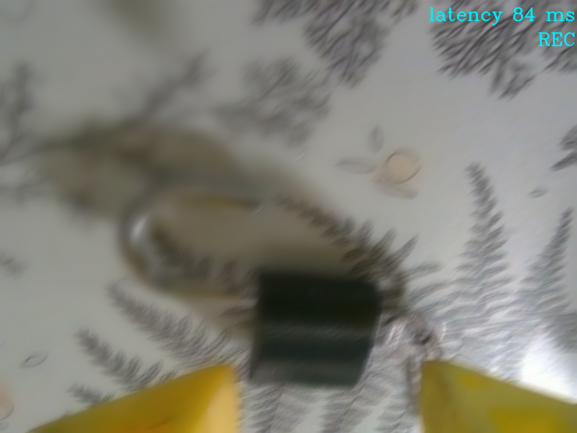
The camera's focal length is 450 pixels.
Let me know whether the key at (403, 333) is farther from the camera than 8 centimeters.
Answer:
yep
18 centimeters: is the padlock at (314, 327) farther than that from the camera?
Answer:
nope
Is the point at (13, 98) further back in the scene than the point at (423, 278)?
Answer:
nope
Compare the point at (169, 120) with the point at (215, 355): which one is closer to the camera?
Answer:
the point at (169, 120)
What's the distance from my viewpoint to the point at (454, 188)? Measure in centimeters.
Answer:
9.8 centimeters
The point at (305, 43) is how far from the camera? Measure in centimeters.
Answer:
8.3 centimeters
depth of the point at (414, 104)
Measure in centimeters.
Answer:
8.9 centimeters
